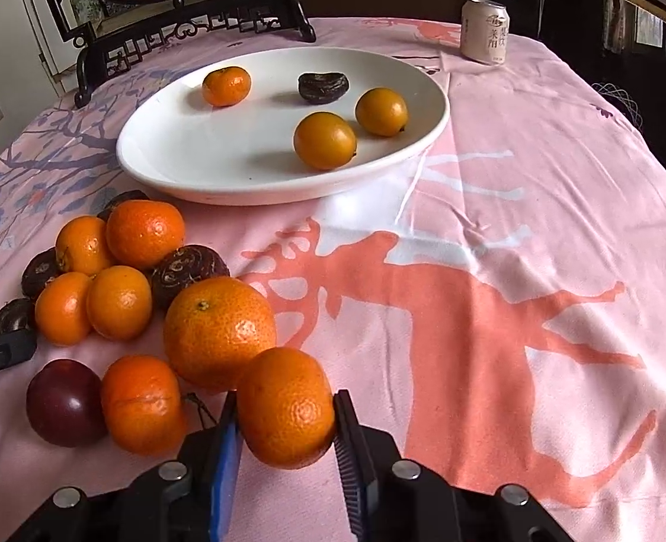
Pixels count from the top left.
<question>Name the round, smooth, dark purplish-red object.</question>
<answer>It looks like a plum.</answer>
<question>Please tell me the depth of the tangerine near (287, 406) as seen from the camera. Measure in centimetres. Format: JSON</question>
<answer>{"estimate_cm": 9.5}</answer>
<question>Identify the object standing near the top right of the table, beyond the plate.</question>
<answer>It is a light-colored drink can.</answer>
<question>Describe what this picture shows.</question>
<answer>A gripper holds an orange citrus fruit above a table with a pink patterned cloth, near a pile of mixed fruit and a white plate with a few more pieces on it.</answer>
